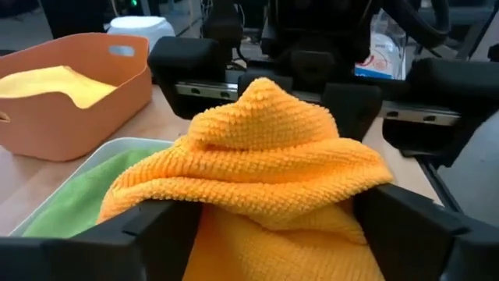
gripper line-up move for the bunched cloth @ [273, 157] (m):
0.00 to the left, 0.02 up
